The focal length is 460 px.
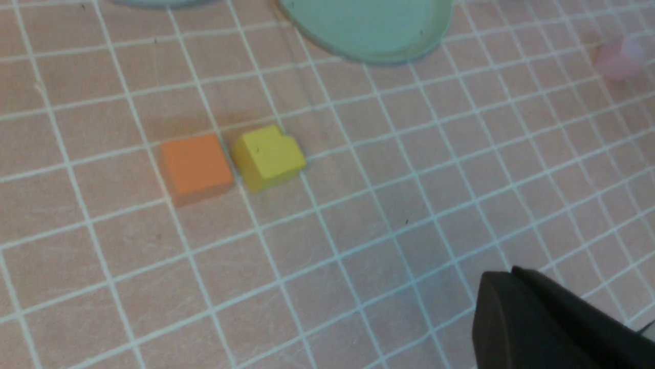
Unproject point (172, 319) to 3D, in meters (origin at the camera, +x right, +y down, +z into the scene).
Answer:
(-0.094, 0.077, 0.276)

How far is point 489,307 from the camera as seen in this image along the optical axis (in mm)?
105

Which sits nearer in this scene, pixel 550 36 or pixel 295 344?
pixel 295 344

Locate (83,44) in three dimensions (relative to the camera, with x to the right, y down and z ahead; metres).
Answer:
(-0.167, -0.098, 0.312)

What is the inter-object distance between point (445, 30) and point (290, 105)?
0.180m

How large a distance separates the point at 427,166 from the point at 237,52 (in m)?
0.178

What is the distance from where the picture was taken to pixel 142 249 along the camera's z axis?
11.09 inches

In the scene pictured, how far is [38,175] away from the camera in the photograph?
28.0 cm

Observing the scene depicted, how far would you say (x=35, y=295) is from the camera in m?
0.259

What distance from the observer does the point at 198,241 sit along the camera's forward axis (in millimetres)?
295

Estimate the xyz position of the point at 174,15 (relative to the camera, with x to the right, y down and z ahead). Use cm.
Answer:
(-11.6, -12.9, 34.4)

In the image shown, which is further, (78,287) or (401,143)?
(401,143)

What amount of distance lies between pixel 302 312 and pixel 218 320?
5.5cm

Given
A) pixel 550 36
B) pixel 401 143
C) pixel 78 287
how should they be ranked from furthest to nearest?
pixel 550 36 > pixel 401 143 > pixel 78 287

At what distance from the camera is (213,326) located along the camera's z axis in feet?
0.930

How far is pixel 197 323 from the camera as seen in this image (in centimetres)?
28.1

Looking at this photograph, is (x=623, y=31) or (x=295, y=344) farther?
(x=623, y=31)

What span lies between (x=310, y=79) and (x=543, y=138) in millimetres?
241

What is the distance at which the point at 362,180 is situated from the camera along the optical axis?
14.04 inches

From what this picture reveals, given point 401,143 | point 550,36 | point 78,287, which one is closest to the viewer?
point 78,287

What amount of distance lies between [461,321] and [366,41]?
243 millimetres

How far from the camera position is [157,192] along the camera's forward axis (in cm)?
29.4

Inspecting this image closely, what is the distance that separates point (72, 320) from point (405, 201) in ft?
0.780
